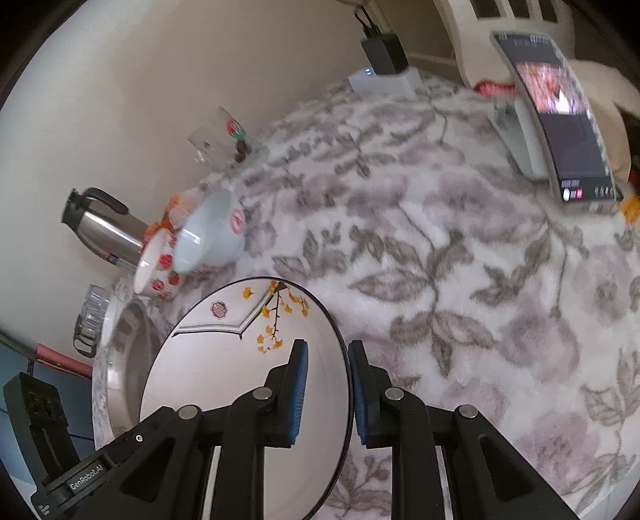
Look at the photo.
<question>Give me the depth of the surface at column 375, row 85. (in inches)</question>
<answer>11.0 in</answer>
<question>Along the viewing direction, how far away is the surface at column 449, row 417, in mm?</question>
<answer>67 mm</answer>
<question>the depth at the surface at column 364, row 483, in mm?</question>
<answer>124 mm</answer>
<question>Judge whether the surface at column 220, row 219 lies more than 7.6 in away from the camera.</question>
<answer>yes</answer>
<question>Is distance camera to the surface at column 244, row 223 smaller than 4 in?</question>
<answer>no</answer>
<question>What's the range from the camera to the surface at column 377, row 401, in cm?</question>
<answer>7.4 cm</answer>
